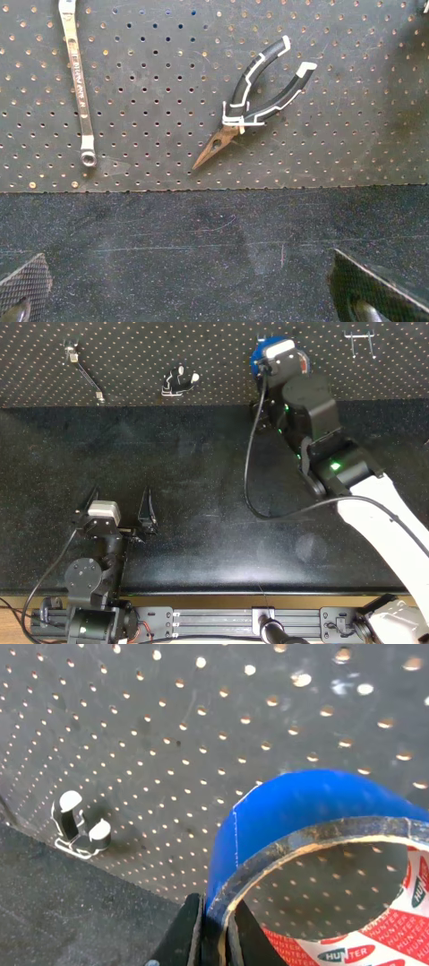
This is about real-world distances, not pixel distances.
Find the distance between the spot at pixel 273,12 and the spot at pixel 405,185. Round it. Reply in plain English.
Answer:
As the crow flies, the spot at pixel 273,12 to the spot at pixel 405,185 is 0.31 metres.
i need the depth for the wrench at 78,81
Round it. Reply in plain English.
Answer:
The image puts the wrench at 78,81 at a depth of 0.28 metres.
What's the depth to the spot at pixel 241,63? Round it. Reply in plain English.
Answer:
The depth at the spot at pixel 241,63 is 0.32 metres.
